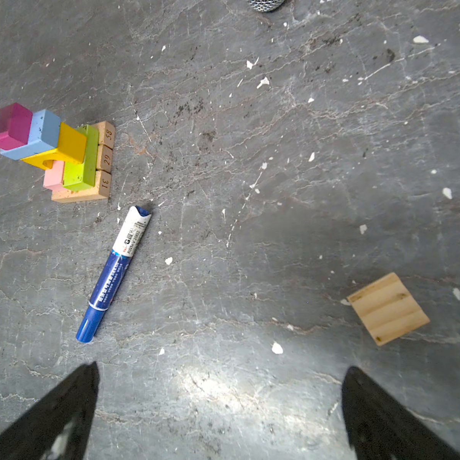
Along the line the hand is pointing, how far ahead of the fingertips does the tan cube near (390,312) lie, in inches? 2.0 inches
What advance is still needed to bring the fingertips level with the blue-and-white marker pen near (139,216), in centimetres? 15.2 centimetres
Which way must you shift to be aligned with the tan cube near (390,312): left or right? right
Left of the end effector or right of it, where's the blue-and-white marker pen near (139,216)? left
